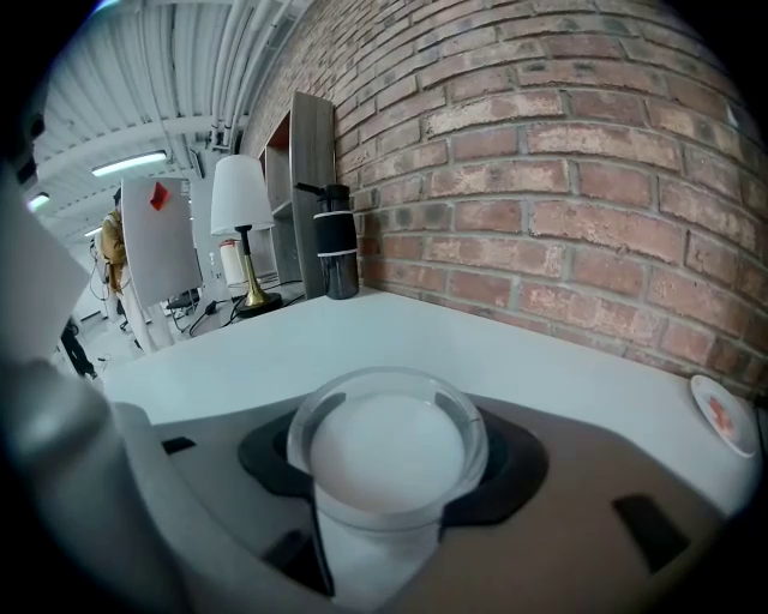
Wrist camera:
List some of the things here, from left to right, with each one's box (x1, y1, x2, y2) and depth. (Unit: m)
1. white table lamp: [211, 155, 282, 317], 0.299 m
2. wooden shelf unit: [259, 92, 336, 300], 0.360 m
3. black bottle: [296, 183, 359, 300], 0.346 m

